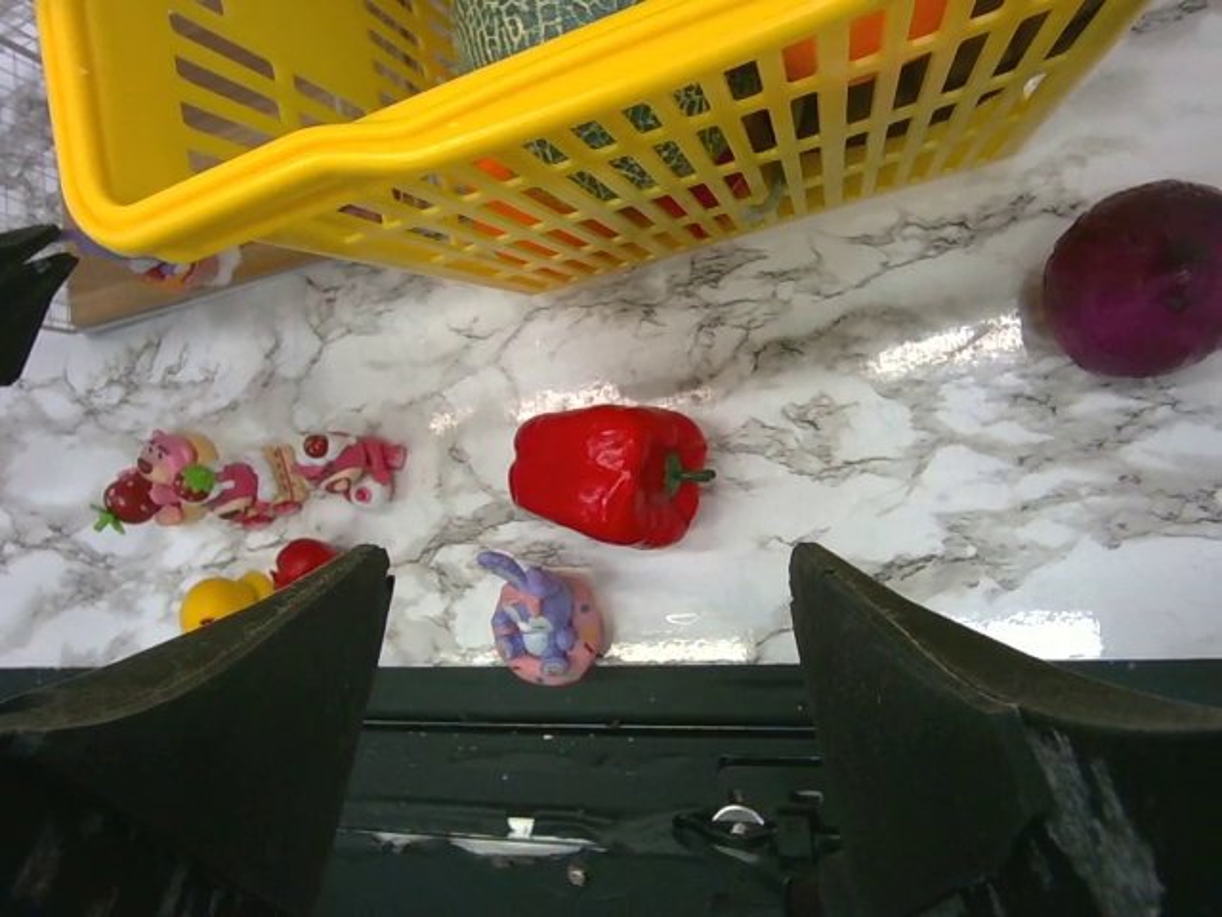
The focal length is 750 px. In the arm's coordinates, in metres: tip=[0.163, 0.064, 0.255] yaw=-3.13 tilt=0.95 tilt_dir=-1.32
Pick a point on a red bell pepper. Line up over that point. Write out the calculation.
Red bell pepper: pixel (613, 472)
Spot straight below the gripper: (763, 518)
Error right in the image: about -0.055 m
Error up in the image: about 0.023 m
Image right, in the arm's axes = (cos(yaw), sin(yaw)) = (cos(-3.13), sin(-3.13)) = (-1.000, -0.012)
Image up, in the arm's axes = (-sin(yaw), cos(yaw)) = (0.012, -1.000)
Move = error right * image right + error up * image up = -0.055 * (-1.000, -0.012) + 0.023 * (0.012, -1.000) = (0.055, -0.022) m
New position = tip + move = (0.163, 0.064) + (0.055, -0.022) = (0.218, 0.042) m
Distance to move = sqrt(0.055^2 + (-0.022)^2) = 0.059 m
Lined up before moving (within 0.02 m)? 0.059 >= 0.02, so no
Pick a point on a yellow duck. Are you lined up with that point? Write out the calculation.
Yellow duck: pixel (218, 597)
Spot straight below the gripper: (763, 518)
Error right in the image: about -0.314 m
Error up in the image: about -0.044 m
Image right, in the arm's axes = (cos(yaw), sin(yaw)) = (cos(-3.13), sin(-3.13)) = (-1.000, -0.012)
Image up, in the arm's axes = (-sin(yaw), cos(yaw)) = (0.012, -1.000)
Move = error right * image right + error up * image up = -0.314 * (-1.000, -0.012) + (-0.044) * (0.012, -1.000) = (0.313, 0.048) m
New position = tip + move = (0.163, 0.064) + (0.313, 0.048) = (0.476, 0.112) m
Distance to move = sqrt(0.313^2 + 0.048^2) = 0.317 m
Lined up (within 0.02 m)? 0.317 >= 0.02, so no
